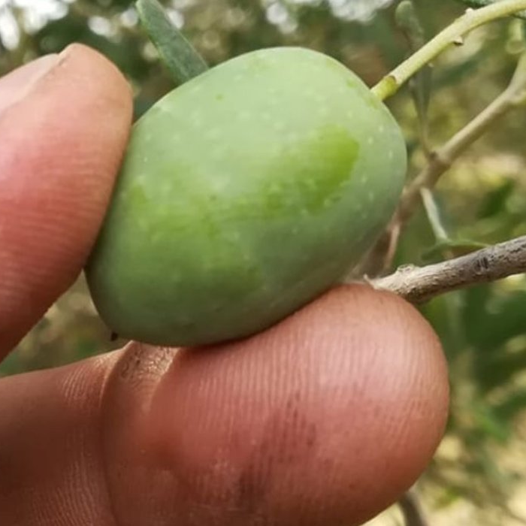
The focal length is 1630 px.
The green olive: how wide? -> 17 mm
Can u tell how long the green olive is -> 24 mm
